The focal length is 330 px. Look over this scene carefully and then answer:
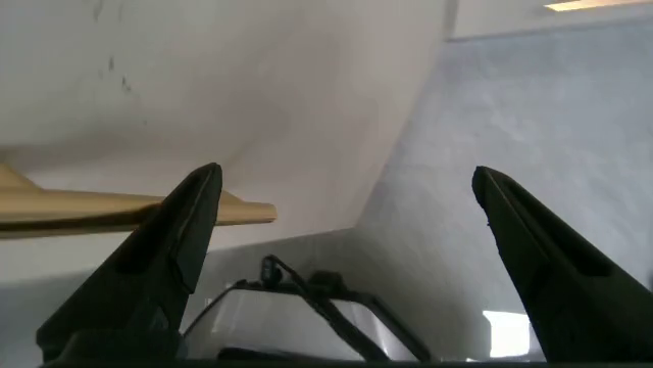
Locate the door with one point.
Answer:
[254, 92]

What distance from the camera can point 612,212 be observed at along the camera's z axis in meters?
0.62

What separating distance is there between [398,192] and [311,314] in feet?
1.12

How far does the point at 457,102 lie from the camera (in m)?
0.72

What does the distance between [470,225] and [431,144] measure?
0.620 ft

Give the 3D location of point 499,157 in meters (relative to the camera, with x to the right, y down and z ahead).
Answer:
(0.360, -0.051, 0.687)

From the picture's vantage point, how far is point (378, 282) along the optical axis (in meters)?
0.73

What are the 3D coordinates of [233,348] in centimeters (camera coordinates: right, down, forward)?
(-15.0, 27.0, 54.4)

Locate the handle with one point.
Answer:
(245, 213)

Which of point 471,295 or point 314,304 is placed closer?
point 314,304

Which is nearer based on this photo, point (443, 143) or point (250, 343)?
point (250, 343)

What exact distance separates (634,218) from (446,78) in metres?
0.44

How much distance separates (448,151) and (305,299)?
0.43 meters

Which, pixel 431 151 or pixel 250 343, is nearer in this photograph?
pixel 250 343

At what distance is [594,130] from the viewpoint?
644 millimetres

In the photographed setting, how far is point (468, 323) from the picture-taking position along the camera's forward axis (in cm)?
67.0

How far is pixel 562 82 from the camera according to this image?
66.6 centimetres

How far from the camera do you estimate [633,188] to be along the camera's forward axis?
0.62 metres

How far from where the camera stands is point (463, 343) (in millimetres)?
668
